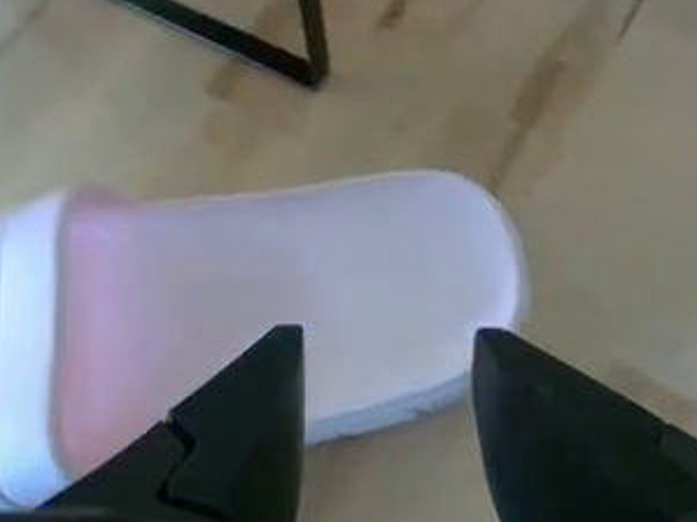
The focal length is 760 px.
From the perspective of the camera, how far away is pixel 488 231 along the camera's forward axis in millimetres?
260

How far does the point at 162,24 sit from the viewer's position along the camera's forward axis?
315 mm

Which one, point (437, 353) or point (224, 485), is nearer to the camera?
point (224, 485)

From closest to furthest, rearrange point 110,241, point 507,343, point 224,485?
point 224,485 → point 507,343 → point 110,241

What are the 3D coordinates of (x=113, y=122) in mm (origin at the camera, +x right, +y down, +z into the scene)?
(-95, -56, 301)

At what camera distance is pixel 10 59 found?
1.034 ft

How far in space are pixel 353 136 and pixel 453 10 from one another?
0.228 ft

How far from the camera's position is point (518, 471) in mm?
89

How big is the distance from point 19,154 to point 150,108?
5.6 centimetres

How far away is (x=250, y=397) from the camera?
8.0cm

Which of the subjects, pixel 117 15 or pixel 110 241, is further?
pixel 117 15

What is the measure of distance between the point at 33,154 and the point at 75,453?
0.462 ft

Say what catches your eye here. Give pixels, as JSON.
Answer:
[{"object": "single pink slide", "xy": [152, 325]}]

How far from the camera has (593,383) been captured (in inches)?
3.43

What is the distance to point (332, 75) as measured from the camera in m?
0.30

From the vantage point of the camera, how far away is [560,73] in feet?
0.95

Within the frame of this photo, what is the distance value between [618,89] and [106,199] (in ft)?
0.63

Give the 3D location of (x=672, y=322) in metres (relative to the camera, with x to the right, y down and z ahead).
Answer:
(0.108, 0.020, 0.257)
